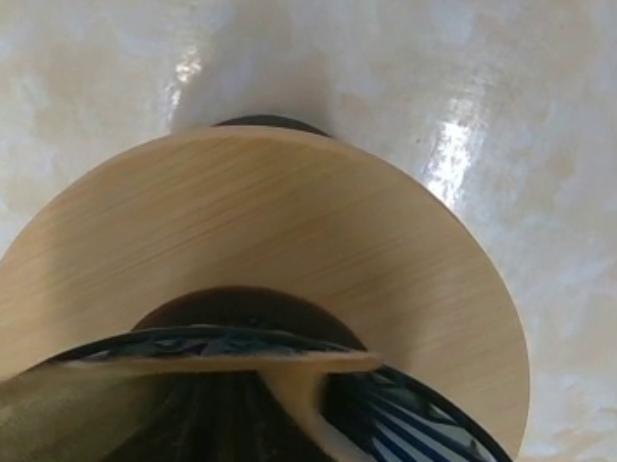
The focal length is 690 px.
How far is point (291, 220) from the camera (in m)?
0.122
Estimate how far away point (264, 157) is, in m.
0.118
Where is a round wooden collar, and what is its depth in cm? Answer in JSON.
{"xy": [305, 217], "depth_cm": 12.1}
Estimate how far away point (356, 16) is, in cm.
24.8
